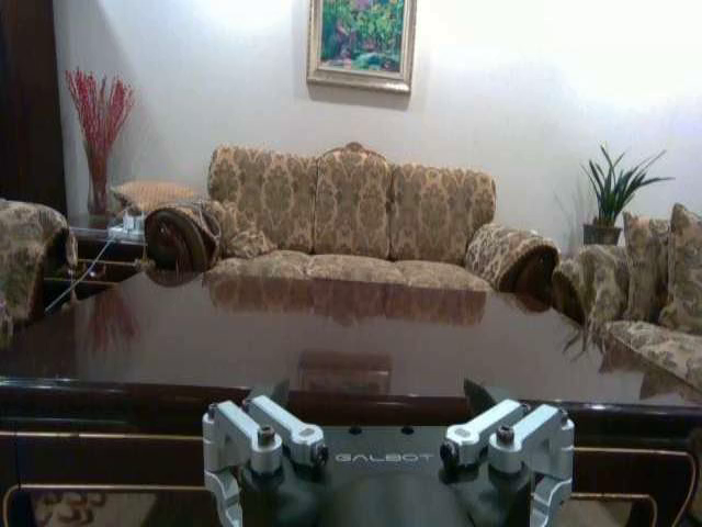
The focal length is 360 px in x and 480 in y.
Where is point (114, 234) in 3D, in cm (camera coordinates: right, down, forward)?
(-135.0, -15.0, 200.0)

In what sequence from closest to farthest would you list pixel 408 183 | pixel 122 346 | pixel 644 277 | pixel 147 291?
pixel 122 346 < pixel 147 291 < pixel 644 277 < pixel 408 183

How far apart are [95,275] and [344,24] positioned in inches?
80.60

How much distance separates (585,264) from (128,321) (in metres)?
1.939

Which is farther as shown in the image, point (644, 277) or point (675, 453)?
point (644, 277)

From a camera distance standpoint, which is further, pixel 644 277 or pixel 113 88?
pixel 113 88

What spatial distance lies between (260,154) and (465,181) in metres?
1.444

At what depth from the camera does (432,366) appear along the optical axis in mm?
919

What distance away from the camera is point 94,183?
8.241ft

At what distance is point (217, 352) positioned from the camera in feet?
2.925

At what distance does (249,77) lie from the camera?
2.665m

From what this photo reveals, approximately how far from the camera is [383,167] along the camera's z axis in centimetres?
256.0

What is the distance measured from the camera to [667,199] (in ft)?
9.557

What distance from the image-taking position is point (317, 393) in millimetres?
766

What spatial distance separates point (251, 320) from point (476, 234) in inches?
72.60

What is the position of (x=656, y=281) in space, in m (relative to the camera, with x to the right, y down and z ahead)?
(1.343, 0.039, 1.588)

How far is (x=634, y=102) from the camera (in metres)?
2.832

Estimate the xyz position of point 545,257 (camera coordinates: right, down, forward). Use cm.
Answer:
(106.1, -5.3, 199.0)

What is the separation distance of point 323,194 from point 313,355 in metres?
1.686

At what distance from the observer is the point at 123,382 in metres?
0.740

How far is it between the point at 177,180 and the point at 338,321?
2139 mm

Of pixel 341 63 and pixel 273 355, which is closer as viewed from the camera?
pixel 273 355

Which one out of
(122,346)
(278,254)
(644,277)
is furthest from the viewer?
(278,254)
